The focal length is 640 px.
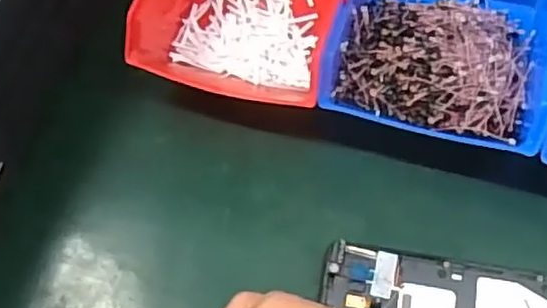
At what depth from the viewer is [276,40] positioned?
0.412 metres

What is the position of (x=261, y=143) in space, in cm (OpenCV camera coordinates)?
(-0.7, -0.7, 39.9)

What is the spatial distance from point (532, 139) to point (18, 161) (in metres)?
0.287

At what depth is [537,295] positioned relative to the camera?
0.321 meters

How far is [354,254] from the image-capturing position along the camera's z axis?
0.335 metres

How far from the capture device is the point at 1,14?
0.340 meters

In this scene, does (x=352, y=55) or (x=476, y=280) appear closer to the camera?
(x=476, y=280)

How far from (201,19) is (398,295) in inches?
8.69

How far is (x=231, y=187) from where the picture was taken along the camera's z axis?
1.277ft

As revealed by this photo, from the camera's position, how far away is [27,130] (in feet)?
1.247

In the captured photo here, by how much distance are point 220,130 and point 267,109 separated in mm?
33

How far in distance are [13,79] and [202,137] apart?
114 mm

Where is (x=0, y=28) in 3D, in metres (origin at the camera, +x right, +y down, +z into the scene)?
(-0.144, -0.067, 0.342)

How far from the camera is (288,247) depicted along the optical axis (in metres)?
0.372

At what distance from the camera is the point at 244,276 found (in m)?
0.368

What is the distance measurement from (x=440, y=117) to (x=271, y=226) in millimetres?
115

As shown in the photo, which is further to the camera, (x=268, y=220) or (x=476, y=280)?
(x=268, y=220)

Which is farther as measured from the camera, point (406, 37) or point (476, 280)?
point (406, 37)

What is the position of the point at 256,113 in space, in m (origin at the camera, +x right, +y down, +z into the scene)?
(-0.010, -0.026, 0.404)

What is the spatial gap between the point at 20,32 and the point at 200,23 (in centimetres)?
11.6

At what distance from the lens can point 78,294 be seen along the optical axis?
1.198ft
